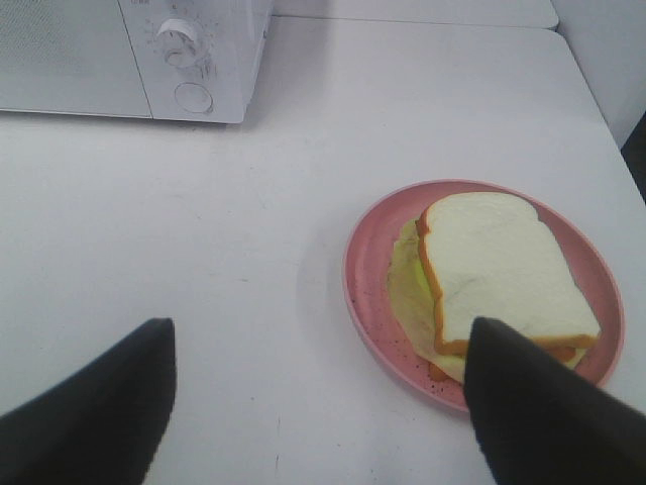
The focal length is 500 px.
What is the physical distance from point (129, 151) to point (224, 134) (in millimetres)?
96

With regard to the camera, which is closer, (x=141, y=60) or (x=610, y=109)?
(x=141, y=60)

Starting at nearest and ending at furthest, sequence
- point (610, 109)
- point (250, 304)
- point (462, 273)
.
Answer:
1. point (462, 273)
2. point (250, 304)
3. point (610, 109)

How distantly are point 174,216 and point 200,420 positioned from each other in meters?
0.187

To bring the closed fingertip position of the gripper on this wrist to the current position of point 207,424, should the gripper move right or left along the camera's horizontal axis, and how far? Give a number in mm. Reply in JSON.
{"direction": "left", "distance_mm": 79}

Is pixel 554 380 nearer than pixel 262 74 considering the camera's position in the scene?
Yes

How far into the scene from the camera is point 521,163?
0.520 m

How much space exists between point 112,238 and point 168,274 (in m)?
0.065

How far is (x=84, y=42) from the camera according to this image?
0.454 metres

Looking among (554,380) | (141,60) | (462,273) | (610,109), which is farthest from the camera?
(610,109)

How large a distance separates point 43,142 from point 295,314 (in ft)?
1.060

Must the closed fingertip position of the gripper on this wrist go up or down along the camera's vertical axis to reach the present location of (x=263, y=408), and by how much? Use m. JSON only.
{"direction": "down", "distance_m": 0.098}

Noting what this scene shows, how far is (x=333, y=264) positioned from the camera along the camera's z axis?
0.431 m

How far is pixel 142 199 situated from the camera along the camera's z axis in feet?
1.544

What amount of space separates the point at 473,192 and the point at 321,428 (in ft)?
0.723

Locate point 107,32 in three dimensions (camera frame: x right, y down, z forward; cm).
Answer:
(-18.8, -16.7, 44.4)

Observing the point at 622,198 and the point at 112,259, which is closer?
the point at 112,259

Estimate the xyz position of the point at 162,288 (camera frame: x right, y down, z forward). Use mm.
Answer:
(-131, 52, 411)

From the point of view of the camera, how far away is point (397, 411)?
0.354m

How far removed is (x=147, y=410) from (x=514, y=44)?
0.682m

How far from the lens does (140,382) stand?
0.318ft

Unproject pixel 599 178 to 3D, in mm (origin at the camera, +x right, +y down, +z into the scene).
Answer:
(277, -46, 511)

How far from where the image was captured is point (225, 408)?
35.2 centimetres

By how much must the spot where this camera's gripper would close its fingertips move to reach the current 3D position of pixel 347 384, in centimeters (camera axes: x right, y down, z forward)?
(1.8, 8.5, 24.5)

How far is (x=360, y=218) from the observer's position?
420 millimetres

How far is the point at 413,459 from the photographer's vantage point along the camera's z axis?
1.101 ft

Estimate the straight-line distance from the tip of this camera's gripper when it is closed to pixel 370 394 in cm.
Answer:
26.0
